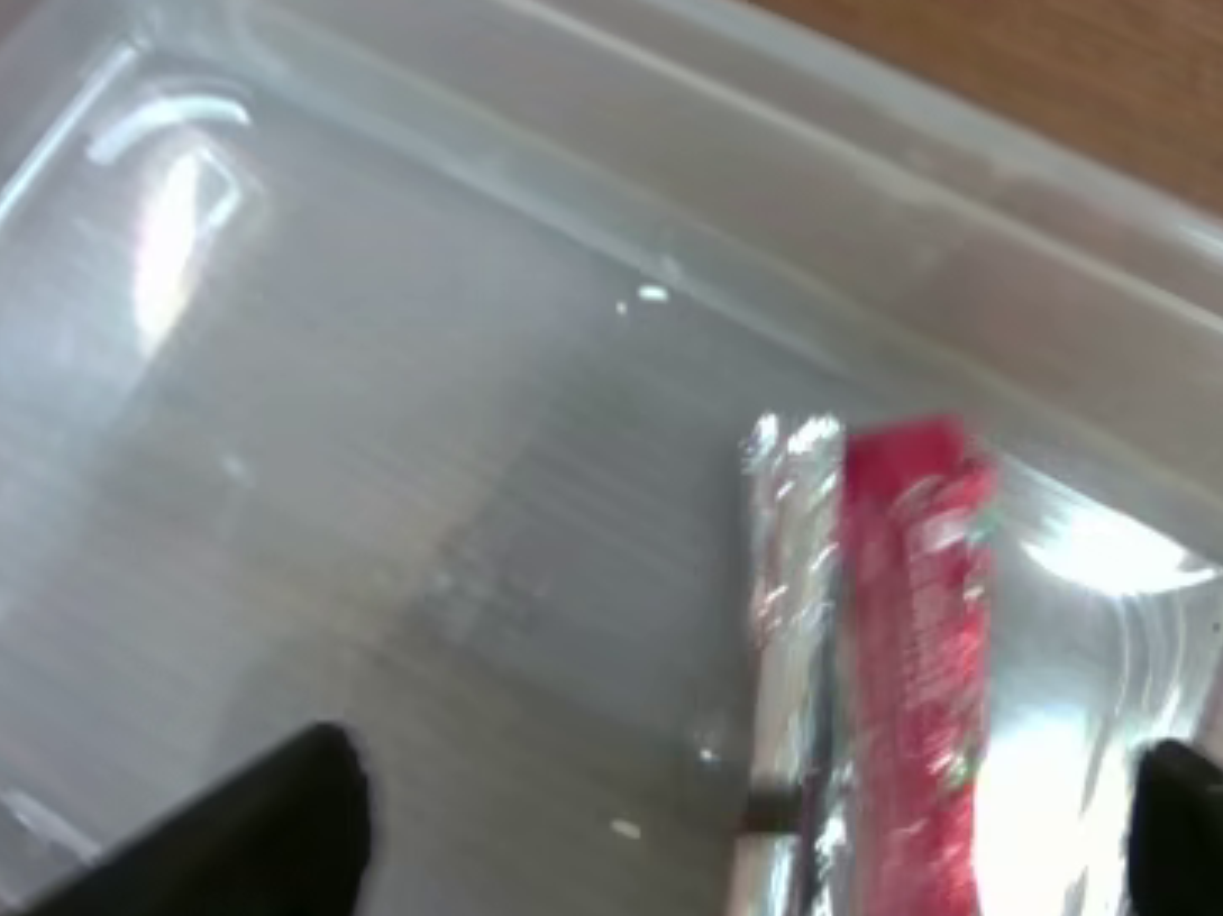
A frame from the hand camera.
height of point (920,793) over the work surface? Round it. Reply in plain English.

It's 5 centimetres up.

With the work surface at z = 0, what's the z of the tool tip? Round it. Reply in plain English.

The tips are 14 centimetres up.

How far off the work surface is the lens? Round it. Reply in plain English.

The camera is at 24 centimetres.

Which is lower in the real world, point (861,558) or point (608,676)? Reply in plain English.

Point (608,676) is lower.

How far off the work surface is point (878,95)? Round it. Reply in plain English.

Its height is 10 centimetres.

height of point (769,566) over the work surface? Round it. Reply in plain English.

Its height is 4 centimetres.

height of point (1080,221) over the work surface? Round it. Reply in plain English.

Its height is 10 centimetres.

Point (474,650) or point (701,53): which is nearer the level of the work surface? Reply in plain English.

Point (474,650) is lower.

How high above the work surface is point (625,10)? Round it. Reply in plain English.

Its height is 9 centimetres.

